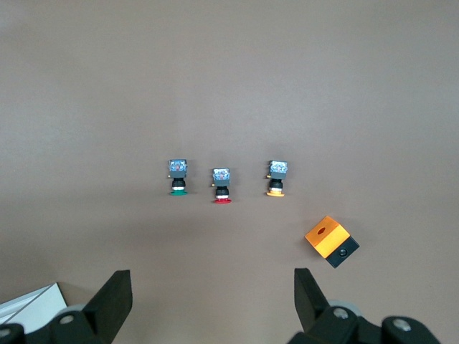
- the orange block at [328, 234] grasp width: 69 mm
